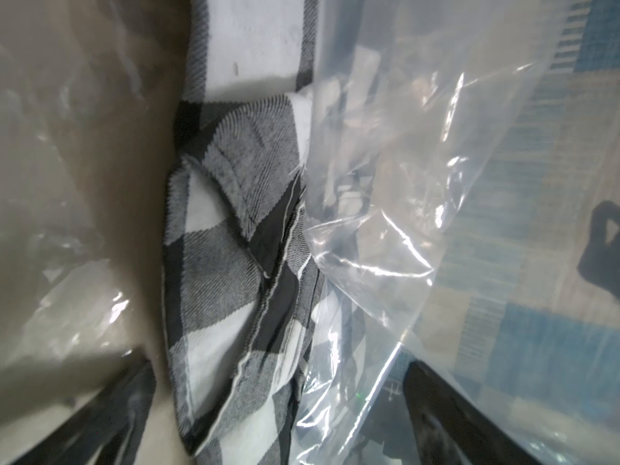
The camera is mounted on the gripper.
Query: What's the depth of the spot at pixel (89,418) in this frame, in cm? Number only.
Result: 5.8
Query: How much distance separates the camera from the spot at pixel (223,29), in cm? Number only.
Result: 6.7
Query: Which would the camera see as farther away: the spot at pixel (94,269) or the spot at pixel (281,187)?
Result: spot at pixel (281,187)
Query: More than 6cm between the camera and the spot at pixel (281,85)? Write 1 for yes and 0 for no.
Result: 1
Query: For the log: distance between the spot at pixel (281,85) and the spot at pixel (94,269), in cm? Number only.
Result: 8.0
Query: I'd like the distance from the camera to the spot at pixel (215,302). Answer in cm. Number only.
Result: 8.6
